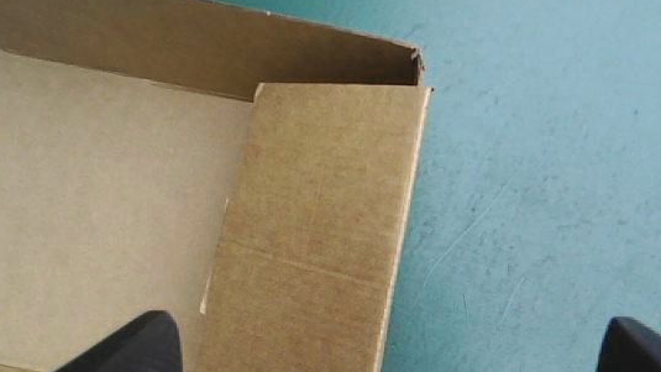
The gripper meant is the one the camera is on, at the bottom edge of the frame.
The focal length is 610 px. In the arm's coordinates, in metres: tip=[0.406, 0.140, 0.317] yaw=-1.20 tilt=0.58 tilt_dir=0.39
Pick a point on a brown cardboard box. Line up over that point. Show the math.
Brown cardboard box: pixel (163, 181)
Going straight down, the gripper lands at: (386, 344)
Error right in the picture: about -0.134 m
Error up in the picture: about 0.090 m
Picture right, in the arm's axes = (cos(yaw), sin(yaw)) = (cos(-1.20), sin(-1.20)) = (0.362, -0.932)
Picture up, in the arm's axes = (-sin(yaw), cos(yaw)) = (0.932, 0.362)
Move = error right * picture right + error up * picture up = -0.134 * (0.362, -0.932) + 0.090 * (0.932, 0.362) = (0.035, 0.157) m
Goal = tip + move = (0.406, 0.140) + (0.035, 0.157) = (0.441, 0.297) m
Distance to move = sqrt(0.035^2 + 0.157^2) = 0.161 m
Lined up before the move (within 0.02 m)? 0.161 >= 0.02, so no
